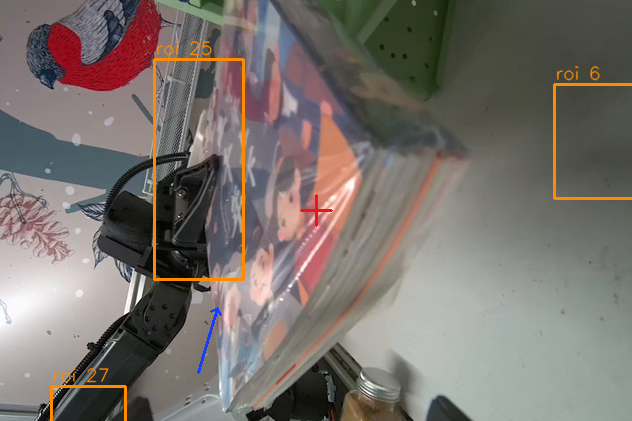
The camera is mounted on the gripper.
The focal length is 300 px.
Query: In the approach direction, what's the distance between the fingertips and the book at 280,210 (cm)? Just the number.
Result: 3.9
